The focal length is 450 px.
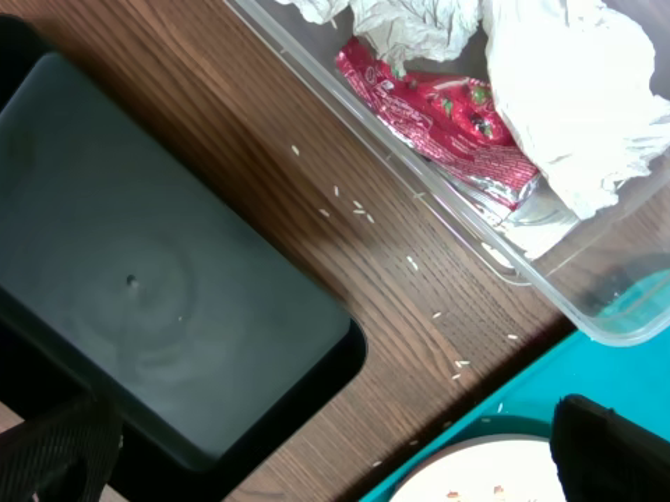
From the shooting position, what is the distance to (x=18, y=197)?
0.286 m

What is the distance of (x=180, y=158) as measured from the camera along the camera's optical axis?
278 millimetres

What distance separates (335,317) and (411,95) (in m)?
0.142

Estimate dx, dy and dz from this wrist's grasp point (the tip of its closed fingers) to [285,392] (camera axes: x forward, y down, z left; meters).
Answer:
(0.211, 0.062, 0.033)

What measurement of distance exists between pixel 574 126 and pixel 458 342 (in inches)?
5.73

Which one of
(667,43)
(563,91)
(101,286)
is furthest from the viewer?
(101,286)

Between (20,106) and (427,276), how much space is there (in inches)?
10.66

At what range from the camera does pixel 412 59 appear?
0.237m

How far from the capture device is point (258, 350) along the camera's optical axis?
11.81 inches

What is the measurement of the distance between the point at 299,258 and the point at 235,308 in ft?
0.177

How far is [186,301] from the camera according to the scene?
295 mm

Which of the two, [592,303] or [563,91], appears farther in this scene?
[592,303]

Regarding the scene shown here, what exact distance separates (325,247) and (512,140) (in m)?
0.124

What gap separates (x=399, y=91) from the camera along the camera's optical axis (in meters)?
0.228

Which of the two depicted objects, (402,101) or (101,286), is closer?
(402,101)

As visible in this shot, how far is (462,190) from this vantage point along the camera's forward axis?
25.2 cm

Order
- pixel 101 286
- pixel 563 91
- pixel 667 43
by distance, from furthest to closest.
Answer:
pixel 101 286
pixel 667 43
pixel 563 91

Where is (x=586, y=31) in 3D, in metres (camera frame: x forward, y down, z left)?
(0.226, -0.111, -0.127)

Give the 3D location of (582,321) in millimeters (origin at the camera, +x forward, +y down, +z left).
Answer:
(179, 28, -99)

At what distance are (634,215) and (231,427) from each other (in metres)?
0.294

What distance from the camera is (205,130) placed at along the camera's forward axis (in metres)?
0.274

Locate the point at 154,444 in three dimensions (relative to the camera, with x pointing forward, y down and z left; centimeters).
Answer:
(31.8, 13.6, 12.7)

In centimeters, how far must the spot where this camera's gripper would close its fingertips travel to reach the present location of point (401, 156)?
19.4

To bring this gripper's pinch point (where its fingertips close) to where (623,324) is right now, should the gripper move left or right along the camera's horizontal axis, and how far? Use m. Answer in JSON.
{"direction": "right", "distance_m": 0.119}

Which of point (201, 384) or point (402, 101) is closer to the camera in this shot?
point (402, 101)

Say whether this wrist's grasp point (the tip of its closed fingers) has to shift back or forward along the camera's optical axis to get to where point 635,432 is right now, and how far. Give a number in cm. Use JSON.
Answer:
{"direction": "back", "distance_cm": 2.1}

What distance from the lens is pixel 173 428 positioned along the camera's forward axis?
1.036ft
